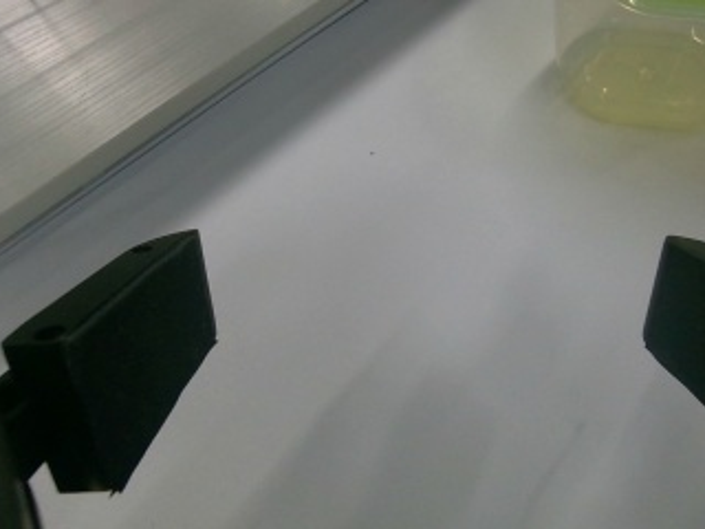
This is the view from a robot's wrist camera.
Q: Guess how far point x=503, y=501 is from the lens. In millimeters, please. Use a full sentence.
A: In camera coordinates, point x=503, y=501 has a depth of 119 millimeters.
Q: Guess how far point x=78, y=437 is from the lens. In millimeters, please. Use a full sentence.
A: In camera coordinates, point x=78, y=437 has a depth of 67 millimeters.
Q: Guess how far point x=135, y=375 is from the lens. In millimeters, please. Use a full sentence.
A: In camera coordinates, point x=135, y=375 has a depth of 76 millimeters.
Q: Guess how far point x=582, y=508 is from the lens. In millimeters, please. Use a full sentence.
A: In camera coordinates, point x=582, y=508 has a depth of 115 millimeters.
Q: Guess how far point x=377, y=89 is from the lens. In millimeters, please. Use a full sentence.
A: In camera coordinates, point x=377, y=89 has a depth of 213 millimeters.
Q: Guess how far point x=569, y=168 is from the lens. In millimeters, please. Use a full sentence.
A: In camera coordinates, point x=569, y=168 has a depth of 174 millimeters.
